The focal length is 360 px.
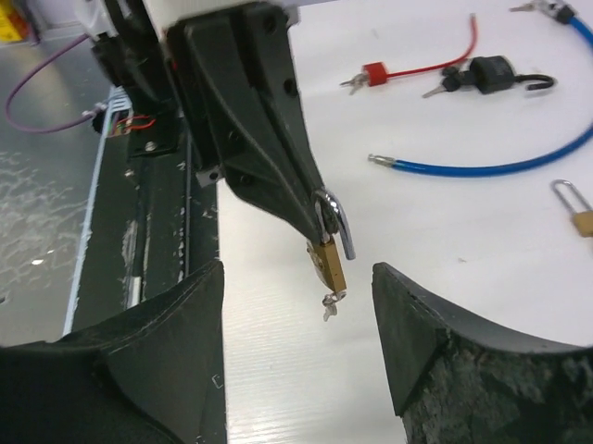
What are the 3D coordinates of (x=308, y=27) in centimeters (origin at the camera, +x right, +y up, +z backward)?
(1.5, 35.9, -64.8)

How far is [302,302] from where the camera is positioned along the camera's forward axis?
0.386m

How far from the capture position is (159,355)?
81 millimetres

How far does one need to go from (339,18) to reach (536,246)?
51.2cm

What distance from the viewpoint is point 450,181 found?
451 millimetres

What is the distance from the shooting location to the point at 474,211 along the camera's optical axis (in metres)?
0.427

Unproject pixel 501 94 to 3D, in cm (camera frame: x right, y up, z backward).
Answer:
(29.4, 19.2, -52.3)

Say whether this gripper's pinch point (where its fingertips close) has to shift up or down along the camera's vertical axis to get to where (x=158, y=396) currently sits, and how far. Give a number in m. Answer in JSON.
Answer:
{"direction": "down", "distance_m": 0.020}

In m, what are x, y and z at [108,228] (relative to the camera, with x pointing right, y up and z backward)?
(-0.238, -0.002, -0.449)

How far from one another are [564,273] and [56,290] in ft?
1.836

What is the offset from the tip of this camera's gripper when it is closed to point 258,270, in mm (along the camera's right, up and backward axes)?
(-46, -31, -260)

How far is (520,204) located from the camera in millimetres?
426

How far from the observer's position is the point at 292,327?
1.222 feet

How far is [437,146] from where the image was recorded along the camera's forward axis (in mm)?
482

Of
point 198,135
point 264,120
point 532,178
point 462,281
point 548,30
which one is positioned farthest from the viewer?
point 548,30

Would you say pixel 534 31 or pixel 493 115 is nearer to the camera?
pixel 493 115

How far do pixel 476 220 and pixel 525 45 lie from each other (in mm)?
361

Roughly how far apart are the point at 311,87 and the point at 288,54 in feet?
1.286

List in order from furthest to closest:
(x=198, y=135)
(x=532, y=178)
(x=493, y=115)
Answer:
(x=493, y=115) > (x=532, y=178) > (x=198, y=135)

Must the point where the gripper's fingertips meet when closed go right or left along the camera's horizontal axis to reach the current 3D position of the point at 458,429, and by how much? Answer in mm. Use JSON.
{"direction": "right", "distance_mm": 33}

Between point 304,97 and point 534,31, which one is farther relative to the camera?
point 534,31

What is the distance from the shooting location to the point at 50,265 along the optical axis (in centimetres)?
42.8

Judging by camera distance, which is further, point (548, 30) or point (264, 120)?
point (548, 30)

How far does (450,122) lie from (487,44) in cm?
19.7

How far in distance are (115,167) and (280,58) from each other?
39.6cm

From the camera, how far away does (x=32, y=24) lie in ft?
2.233

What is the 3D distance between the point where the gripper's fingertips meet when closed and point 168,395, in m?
0.073
